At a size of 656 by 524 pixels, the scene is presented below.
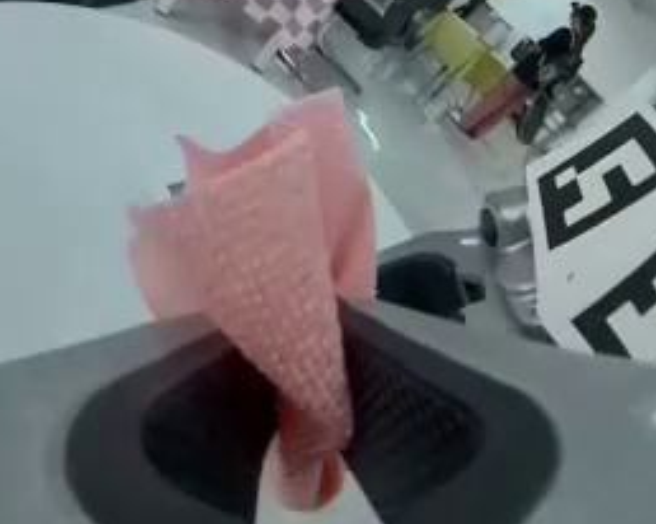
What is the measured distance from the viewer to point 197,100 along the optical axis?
10.69 inches

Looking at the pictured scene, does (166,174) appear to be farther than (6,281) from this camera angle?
Yes

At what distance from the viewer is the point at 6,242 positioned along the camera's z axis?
148 mm

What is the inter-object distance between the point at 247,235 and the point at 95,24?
27.2 centimetres

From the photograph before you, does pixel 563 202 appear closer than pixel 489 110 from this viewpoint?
Yes

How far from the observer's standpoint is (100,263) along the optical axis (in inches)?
7.10

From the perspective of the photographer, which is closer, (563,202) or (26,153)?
(563,202)

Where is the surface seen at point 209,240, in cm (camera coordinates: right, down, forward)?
(-2.5, -0.4, 7.9)

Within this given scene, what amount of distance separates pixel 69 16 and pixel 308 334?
0.29 meters

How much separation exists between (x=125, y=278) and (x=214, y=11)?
5.834ft

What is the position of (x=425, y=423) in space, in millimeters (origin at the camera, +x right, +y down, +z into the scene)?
(21, 35, 86)

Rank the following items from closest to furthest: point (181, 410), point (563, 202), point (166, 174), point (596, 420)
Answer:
point (596, 420) < point (181, 410) < point (563, 202) < point (166, 174)

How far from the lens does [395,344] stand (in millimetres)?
92

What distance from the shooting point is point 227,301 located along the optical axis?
0.09 metres

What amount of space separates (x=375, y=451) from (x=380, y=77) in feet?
9.43

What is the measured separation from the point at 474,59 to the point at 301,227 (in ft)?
11.50

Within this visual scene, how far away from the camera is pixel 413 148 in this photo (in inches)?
92.95

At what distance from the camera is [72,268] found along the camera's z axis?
169mm

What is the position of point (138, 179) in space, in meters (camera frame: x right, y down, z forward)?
(-0.114, -0.044, 0.213)

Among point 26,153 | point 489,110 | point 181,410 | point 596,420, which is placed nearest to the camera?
point 596,420

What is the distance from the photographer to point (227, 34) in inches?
57.63

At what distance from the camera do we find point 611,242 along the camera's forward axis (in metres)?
0.10

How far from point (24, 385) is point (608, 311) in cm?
13.6
